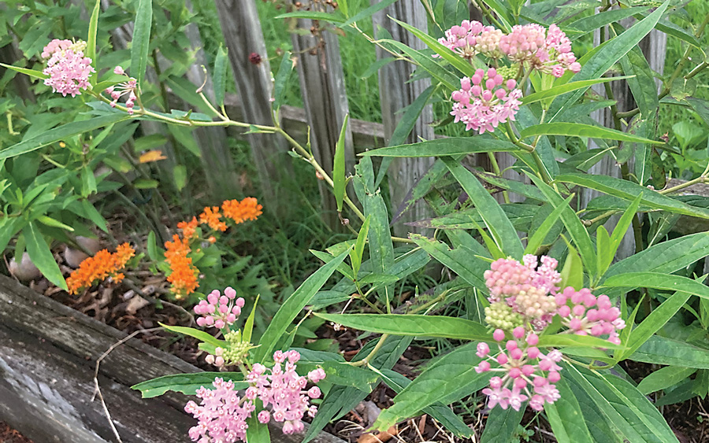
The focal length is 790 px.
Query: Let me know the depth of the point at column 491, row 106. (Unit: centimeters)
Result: About 54.9cm.
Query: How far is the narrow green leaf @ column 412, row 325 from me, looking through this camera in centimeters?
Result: About 50.8cm.
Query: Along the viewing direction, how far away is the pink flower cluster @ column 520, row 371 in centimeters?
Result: About 48.4cm.
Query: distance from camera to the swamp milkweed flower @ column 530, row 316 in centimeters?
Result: About 49.0cm.
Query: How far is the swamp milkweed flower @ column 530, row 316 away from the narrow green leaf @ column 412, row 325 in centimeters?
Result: About 7.5cm.
